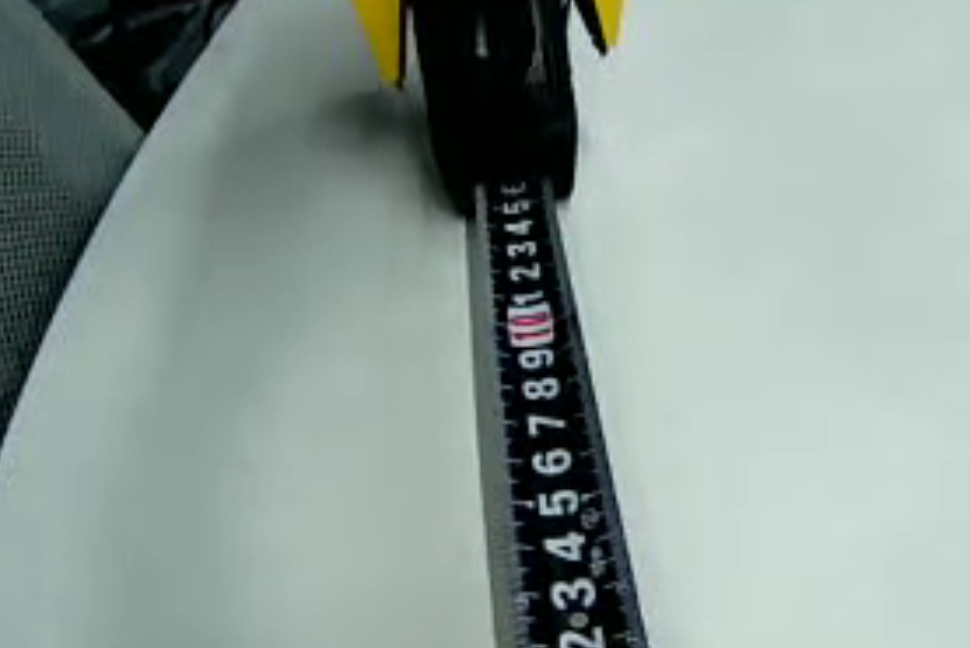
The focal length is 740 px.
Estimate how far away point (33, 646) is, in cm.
13.7
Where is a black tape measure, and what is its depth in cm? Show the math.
Position in the image: (565, 565)
Edge pixels: (501, 488), (607, 466)
Size in the image = sqrt((607 - 501)^2 + (488 - 466)^2) = 108 px
True size ≈ 2.2 cm
Depth = focal length * true size / size in the image = 740 * 2.2 / 108 = 15.1 cm
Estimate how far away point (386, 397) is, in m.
0.182
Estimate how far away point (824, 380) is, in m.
0.175
